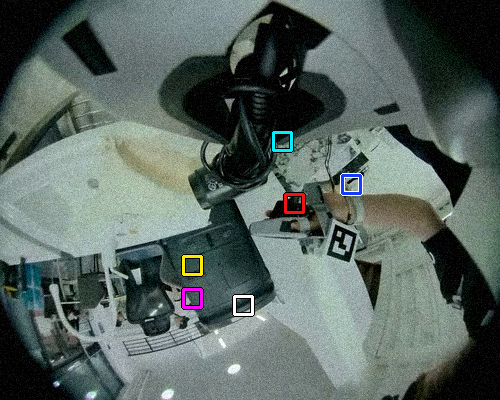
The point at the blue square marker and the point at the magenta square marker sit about two thousand three hundred forty-five millimetres from each other.
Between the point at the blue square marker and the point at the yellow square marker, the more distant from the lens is the point at the blue square marker.
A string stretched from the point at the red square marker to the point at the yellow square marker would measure six hundred sixty-two millimetres.
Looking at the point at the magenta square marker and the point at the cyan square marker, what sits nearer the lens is the point at the cyan square marker.
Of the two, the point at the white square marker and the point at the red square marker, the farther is the point at the white square marker.
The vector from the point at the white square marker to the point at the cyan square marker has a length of seven hundred sixty-eight millimetres.
